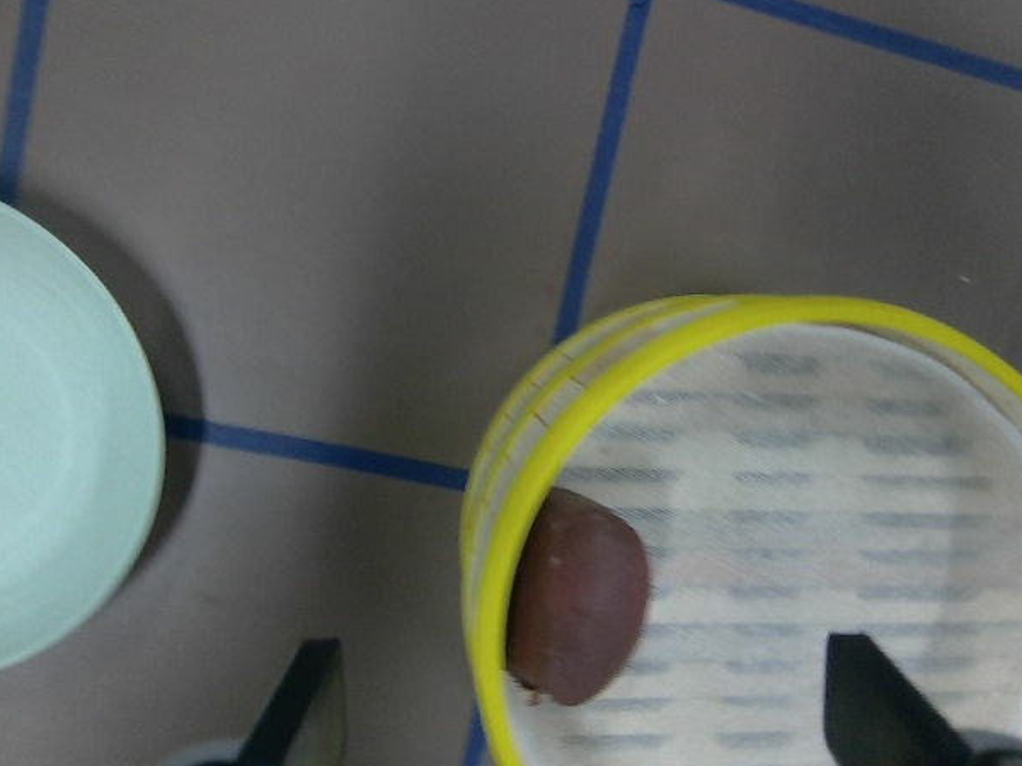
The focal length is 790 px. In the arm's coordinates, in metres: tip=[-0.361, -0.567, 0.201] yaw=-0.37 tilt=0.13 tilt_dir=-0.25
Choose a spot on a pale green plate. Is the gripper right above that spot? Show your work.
Pale green plate: pixel (63, 407)
Spot straight below the gripper: (523, 532)
Offset right in the image ≈ -0.182 m
Offset up in the image ≈ 0.029 m
Image right, in the arm's axes = (cos(yaw), sin(yaw)) = (cos(-0.37), sin(-0.37)) = (0.932, -0.362)
Image up, in the arm's axes = (-sin(yaw), cos(yaw)) = (0.362, 0.932)
Move = offset right × image right + offset up × image up = -0.182 × (0.932, -0.362) + 0.029 × (0.362, 0.932) = (-0.159, 0.093) m
New position = tip + move = (-0.361, -0.567) + (-0.159, 0.093) = (-0.520, -0.474) m
Distance to move = √((-0.159)² + 0.093²) = 0.184 m
Lined up (within 0.02 m)? 0.184 ≥ 0.02, so no
